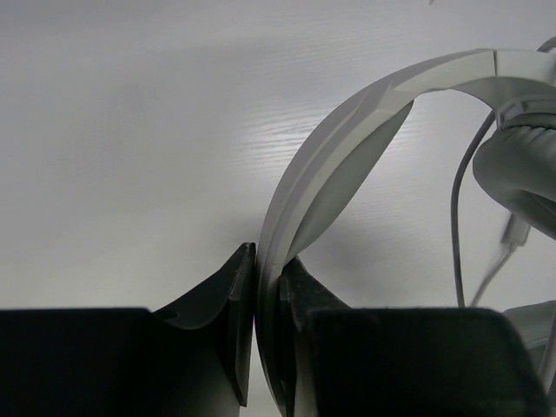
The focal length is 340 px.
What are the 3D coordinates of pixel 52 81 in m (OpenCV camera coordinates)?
(-0.210, -0.122, 0.310)

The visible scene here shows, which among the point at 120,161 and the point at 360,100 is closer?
the point at 360,100

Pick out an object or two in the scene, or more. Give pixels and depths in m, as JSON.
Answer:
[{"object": "ear cup", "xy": [521, 169], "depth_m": 0.131}, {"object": "headphones", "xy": [365, 113], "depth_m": 0.108}]

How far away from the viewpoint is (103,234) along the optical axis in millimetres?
311

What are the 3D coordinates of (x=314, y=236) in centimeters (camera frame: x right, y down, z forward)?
(1.2, 0.8, 12.0)

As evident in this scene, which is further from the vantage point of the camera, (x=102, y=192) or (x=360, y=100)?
(x=102, y=192)

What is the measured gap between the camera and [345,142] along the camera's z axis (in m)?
0.106

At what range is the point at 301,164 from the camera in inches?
4.51

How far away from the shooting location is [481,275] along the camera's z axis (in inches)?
13.86

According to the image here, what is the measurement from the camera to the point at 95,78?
314mm

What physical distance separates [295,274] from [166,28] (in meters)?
0.314

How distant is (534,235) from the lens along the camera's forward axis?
1.187 ft

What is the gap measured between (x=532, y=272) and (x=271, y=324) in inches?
14.44

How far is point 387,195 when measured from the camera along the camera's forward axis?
0.344 meters

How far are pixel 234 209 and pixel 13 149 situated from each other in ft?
0.675

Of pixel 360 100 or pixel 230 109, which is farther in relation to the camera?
pixel 230 109

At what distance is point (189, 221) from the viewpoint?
32.0cm

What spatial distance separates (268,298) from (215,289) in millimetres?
25
